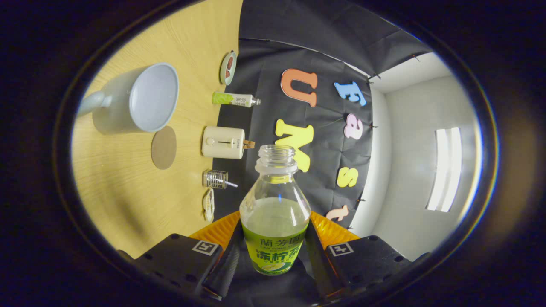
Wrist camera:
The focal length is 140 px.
Give me the depth of the green label near (233, 99). Close to 49.3 centimeters.
How far off is the cream-coloured boxy appliance near (223, 142) from whoever took this picture? Estimated at 46.5 centimeters.
From this vantage point, how far off is the round brown coaster near (164, 148)? Maybe 24.9 centimeters.
Can you tell me whether the black cloth booth wall near (264, 81) or the spot at pixel (340, 78) is closer to the camera? The black cloth booth wall near (264, 81) is nearer.
